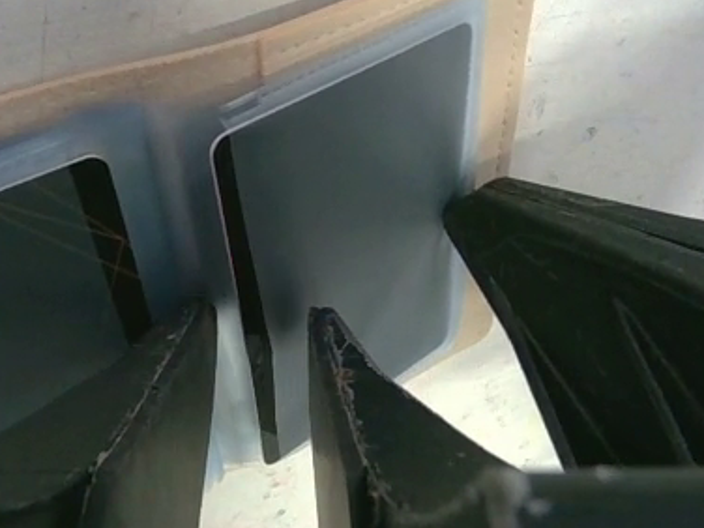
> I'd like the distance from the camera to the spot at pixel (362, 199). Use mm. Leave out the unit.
157
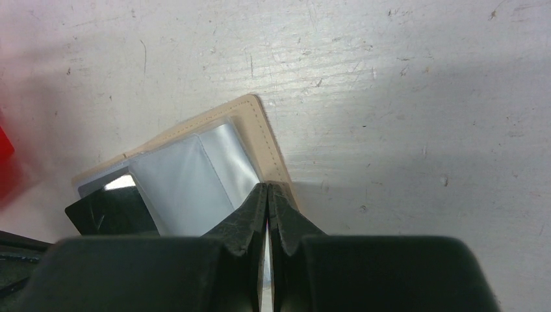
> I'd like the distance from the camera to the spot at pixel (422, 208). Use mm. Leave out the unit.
130
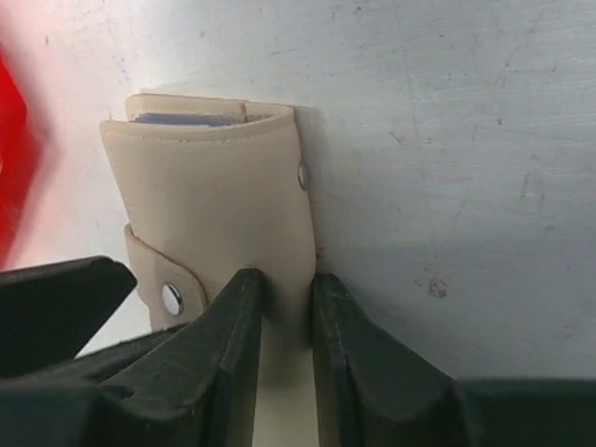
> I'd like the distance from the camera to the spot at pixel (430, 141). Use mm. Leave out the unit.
111
